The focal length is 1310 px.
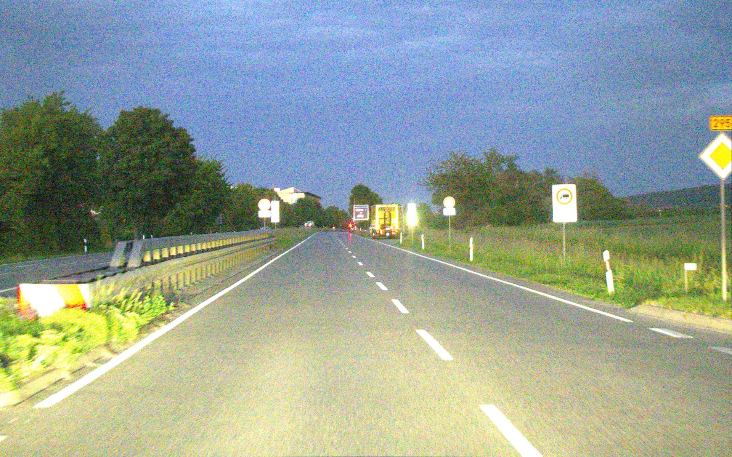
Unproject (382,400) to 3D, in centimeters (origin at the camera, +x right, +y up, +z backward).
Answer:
(16, -149, -1102)

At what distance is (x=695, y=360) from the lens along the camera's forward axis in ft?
48.0

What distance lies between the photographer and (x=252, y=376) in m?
12.5

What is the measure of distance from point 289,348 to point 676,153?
381 inches

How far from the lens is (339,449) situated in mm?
8596

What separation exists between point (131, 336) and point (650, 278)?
19.1 metres

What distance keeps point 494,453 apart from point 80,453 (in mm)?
2698

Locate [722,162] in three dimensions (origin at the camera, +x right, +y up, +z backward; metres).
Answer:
(6.06, 1.04, -22.07)

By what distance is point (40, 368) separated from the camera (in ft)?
37.1

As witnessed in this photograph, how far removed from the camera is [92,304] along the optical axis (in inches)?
602

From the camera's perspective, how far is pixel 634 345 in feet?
53.4

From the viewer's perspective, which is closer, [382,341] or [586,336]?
[382,341]

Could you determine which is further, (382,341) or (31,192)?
(31,192)

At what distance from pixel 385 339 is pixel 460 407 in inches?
235

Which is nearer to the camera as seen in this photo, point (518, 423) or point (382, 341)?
point (518, 423)

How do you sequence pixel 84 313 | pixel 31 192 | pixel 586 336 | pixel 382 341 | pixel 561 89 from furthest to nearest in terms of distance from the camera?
pixel 31 192 > pixel 561 89 > pixel 586 336 > pixel 382 341 > pixel 84 313

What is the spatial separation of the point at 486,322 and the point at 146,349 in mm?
6484

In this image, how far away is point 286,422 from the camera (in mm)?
9613

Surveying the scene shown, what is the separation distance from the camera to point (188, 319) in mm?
19473

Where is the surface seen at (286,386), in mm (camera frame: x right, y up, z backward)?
(-701, -1463, -11835)

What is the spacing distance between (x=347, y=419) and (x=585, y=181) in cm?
3542

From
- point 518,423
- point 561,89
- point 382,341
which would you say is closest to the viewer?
point 518,423

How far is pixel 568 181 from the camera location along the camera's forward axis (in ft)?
145
